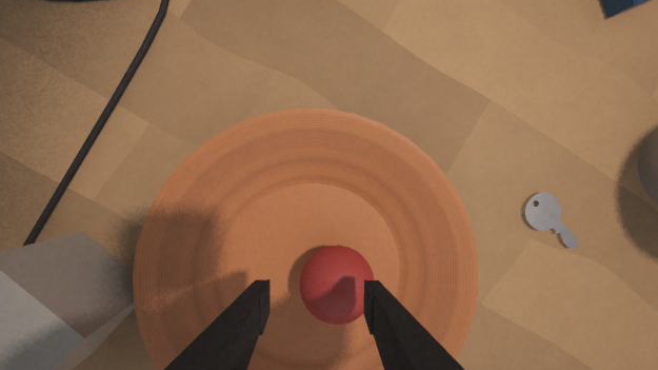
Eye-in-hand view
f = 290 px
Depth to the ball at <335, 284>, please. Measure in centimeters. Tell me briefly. The distance between the lens and the ball at <335, 284> is 13.3 centimeters.
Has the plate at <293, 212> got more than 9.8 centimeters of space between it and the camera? yes
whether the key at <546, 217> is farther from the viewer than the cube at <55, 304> yes
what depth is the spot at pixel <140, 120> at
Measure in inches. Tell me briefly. Looking through the camera, the spot at pixel <140, 120> is about 6.5 inches away.
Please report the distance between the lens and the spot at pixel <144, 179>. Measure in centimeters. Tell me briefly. The estimated depth of the spot at pixel <144, 179> from the camera is 16.6 centimeters.
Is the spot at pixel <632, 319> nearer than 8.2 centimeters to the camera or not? no
